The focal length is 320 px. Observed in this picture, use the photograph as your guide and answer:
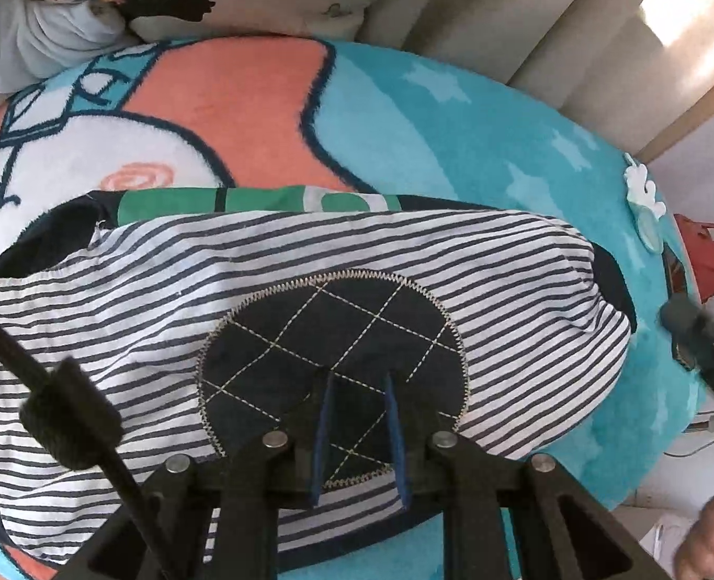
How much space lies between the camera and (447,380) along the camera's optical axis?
127mm

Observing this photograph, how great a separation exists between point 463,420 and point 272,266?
0.334 feet

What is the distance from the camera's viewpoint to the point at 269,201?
0.13 meters

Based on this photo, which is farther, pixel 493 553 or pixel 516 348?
pixel 516 348

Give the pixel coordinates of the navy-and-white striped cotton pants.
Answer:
(162, 318)

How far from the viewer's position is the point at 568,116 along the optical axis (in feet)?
1.02

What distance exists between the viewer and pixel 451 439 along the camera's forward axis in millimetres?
74

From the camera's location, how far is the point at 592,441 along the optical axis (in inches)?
5.93

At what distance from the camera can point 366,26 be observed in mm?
223

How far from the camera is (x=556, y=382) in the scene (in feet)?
0.43

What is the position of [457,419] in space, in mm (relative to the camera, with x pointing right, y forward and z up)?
(42, 121, -54)

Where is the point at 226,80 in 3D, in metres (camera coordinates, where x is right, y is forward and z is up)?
(-0.086, 0.165, 0.137)

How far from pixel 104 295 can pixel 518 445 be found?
0.19m

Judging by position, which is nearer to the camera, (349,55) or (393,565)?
(393,565)

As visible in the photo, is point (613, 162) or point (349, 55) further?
point (613, 162)

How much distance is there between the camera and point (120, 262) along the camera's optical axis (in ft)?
0.36

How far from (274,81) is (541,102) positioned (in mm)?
294

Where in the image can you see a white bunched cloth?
(26, 45)

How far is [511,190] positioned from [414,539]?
0.22 metres
